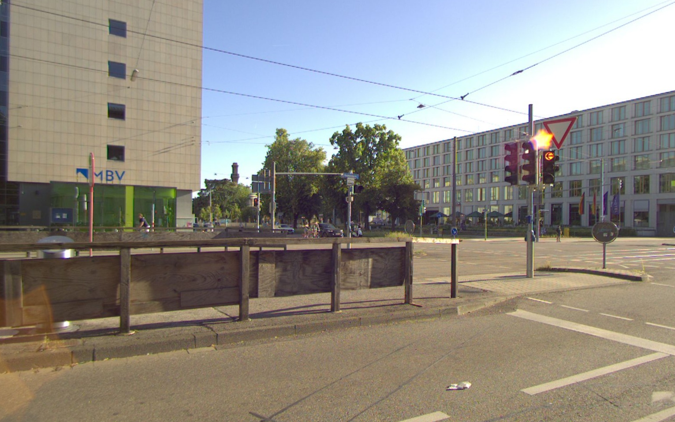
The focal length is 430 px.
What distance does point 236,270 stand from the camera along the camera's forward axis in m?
5.68

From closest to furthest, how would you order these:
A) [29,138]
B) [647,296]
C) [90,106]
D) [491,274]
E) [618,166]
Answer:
1. [647,296]
2. [491,274]
3. [29,138]
4. [90,106]
5. [618,166]

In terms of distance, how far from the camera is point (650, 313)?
721cm

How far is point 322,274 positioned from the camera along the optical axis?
642 centimetres

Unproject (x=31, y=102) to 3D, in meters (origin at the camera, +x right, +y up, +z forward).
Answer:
(-23.19, 7.83, 32.76)

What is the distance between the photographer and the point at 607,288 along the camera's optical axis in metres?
9.62

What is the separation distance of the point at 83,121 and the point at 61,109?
1701mm

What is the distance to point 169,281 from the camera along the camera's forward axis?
530 cm

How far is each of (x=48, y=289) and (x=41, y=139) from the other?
115 ft

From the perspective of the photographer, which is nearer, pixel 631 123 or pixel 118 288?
pixel 118 288

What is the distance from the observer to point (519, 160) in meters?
11.9

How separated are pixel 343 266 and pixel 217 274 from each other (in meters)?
1.92

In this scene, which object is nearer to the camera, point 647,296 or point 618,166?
point 647,296

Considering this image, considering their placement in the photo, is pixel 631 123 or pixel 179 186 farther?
pixel 631 123

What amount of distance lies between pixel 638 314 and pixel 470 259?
934 centimetres

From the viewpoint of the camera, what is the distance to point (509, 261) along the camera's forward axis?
51.6 ft

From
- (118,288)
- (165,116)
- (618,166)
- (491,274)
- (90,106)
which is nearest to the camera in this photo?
(118,288)

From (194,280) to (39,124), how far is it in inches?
1391

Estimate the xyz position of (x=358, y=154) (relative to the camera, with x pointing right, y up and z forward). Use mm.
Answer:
(3156, 8229, 66131)

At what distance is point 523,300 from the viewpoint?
8.02 meters

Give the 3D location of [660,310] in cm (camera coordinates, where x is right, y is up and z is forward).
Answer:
(551, -163, 743)

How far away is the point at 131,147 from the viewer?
3625cm

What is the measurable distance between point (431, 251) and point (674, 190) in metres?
71.5
